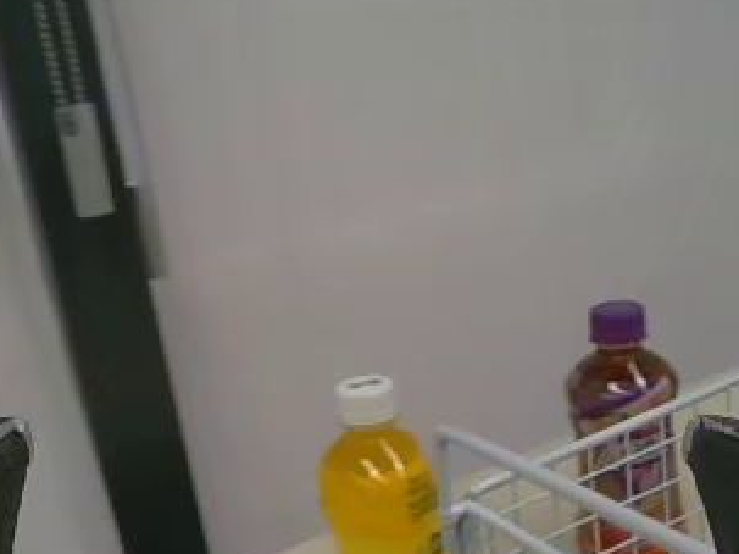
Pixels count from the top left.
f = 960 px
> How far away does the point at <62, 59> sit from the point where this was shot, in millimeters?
Approximately 619 millimeters
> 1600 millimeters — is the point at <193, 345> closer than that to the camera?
Yep
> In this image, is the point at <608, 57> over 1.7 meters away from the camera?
Nope
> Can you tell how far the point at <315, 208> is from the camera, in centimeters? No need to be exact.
Approximately 74 centimeters
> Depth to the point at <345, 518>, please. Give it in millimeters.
Approximately 466 millimeters
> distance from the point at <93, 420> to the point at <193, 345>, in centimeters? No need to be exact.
Approximately 9 centimeters
